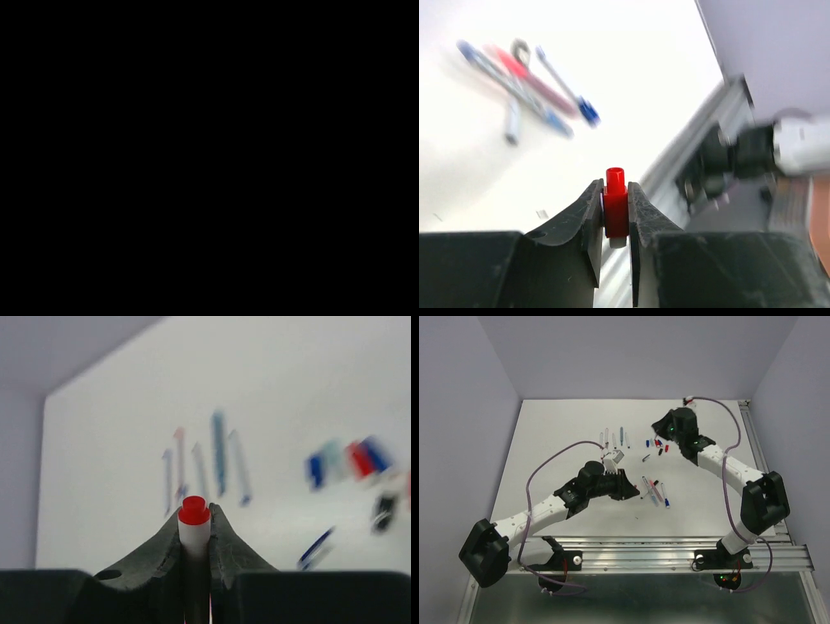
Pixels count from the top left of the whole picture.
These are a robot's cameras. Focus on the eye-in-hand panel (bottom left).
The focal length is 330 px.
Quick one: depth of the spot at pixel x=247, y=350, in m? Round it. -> Around 0.39 m
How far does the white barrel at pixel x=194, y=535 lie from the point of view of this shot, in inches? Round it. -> Around 4 in
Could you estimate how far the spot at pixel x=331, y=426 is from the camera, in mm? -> Around 313 mm
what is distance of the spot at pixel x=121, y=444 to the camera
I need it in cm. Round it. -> Around 53 cm
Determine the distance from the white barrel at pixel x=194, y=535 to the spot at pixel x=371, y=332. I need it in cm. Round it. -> Around 30 cm
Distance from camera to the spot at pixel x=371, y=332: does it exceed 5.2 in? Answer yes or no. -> Yes
